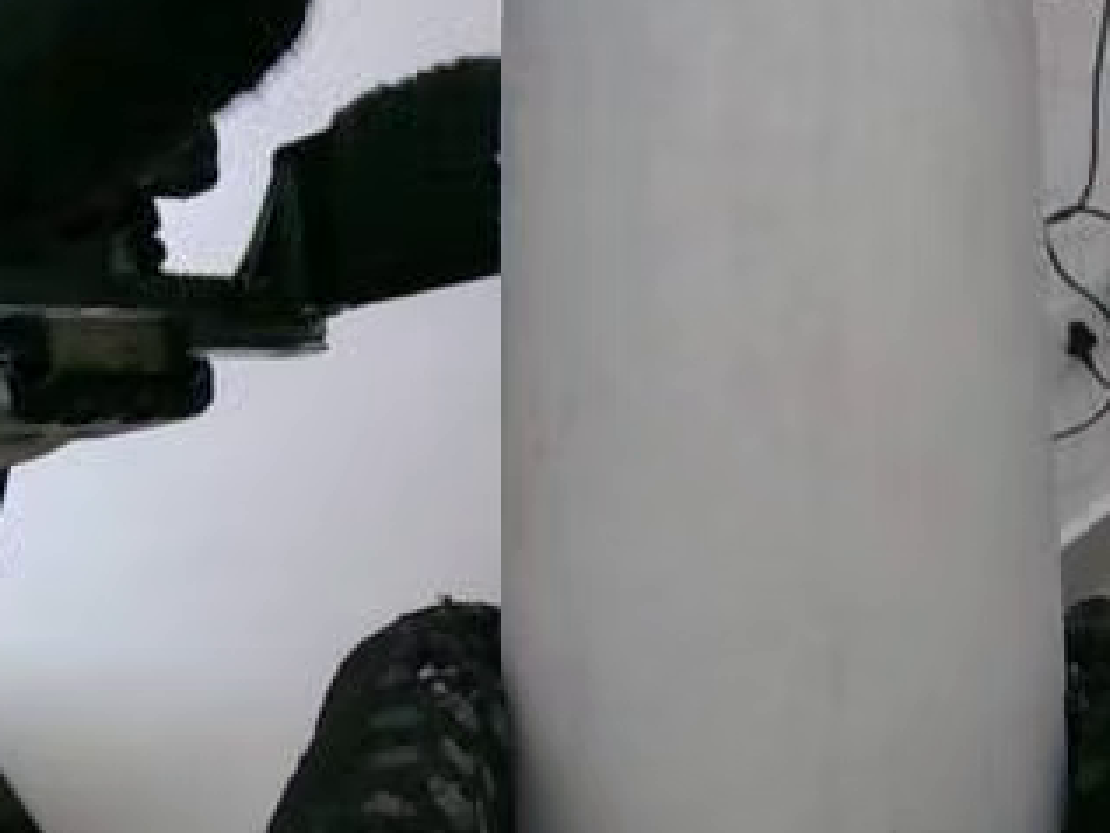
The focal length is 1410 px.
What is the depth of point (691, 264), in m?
0.08
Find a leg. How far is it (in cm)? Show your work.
Pixel: (786, 509)
Edges: (502, 577), (1059, 577)
Size in the image = 1059 - 502 = 557 px
True size: about 3.3 cm
Distance from the camera = focal length * true size / size in the image = 1410 * 3.3 / 557 = 8.4 cm
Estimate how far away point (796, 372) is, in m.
0.08
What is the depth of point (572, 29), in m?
0.08
